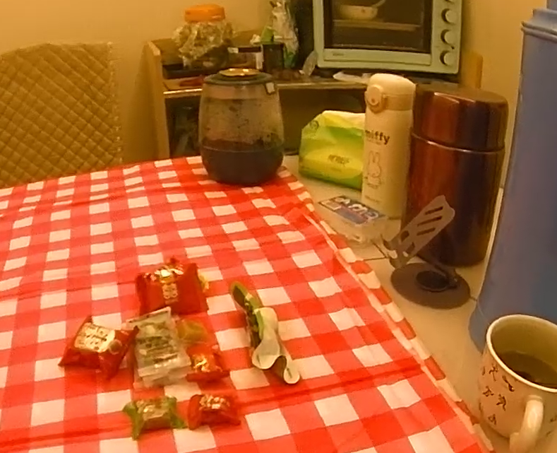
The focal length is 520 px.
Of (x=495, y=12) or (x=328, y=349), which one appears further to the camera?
(x=495, y=12)

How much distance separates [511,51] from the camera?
4.196ft

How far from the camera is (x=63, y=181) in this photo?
0.850m

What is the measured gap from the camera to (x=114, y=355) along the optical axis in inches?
16.31

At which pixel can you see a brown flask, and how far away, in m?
[459, 171], 0.565 m

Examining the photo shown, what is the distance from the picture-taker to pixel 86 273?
1.866 feet

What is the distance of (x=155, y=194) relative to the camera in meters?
0.767

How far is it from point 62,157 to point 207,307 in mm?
1062

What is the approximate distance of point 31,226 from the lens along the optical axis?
0.686 meters

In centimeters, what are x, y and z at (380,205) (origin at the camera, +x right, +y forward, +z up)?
(13.9, 70.9, 3.2)

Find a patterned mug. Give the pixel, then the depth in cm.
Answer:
(523,383), 32.8 cm

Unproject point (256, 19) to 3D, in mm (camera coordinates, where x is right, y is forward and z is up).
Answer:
(-47, 1605, 668)

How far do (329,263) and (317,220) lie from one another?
9.4 cm

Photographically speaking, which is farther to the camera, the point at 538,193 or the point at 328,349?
the point at 328,349

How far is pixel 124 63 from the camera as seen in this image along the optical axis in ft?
5.093

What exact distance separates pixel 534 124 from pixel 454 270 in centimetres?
22.6

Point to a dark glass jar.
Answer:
[241,128]

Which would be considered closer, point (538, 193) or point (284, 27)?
point (538, 193)

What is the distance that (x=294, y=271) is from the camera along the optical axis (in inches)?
22.68

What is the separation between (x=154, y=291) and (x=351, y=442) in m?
0.234
